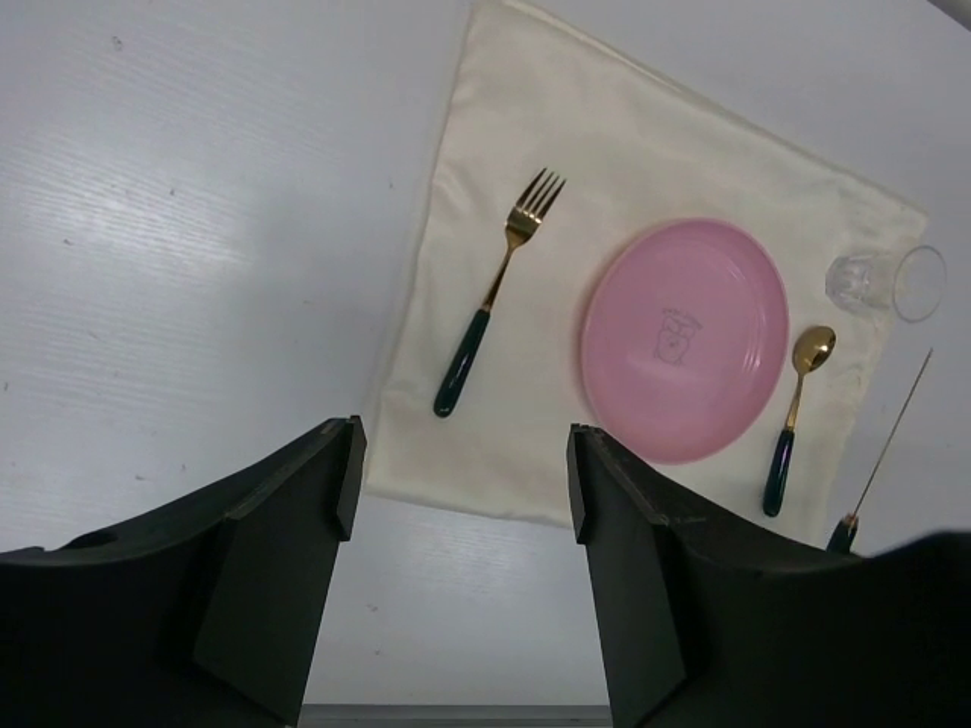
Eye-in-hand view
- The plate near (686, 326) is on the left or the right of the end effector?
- right
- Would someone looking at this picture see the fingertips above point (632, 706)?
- yes
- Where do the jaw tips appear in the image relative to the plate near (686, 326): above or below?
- below
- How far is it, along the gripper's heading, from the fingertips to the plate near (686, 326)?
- about 26.2 centimeters
